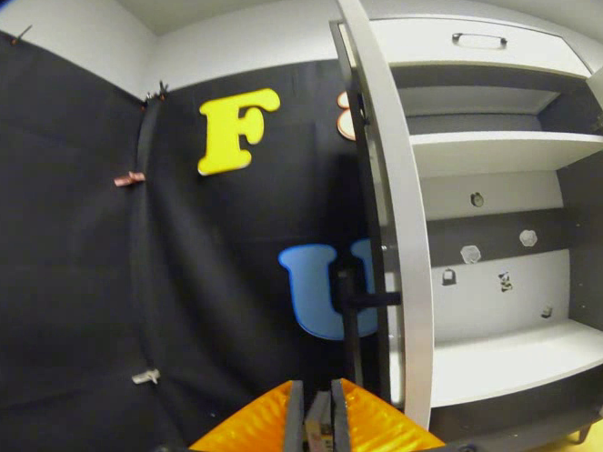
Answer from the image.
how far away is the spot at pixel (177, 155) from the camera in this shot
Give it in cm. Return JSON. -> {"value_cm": 88.0}
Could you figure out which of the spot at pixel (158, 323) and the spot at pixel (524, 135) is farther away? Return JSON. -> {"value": "spot at pixel (158, 323)"}
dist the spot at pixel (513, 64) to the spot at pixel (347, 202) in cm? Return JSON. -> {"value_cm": 58.5}
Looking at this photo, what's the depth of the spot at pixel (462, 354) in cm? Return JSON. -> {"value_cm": 50.7}
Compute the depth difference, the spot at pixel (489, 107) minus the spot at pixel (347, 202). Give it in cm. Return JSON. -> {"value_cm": -24.0}
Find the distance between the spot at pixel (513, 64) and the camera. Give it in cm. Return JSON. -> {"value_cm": 33.0}
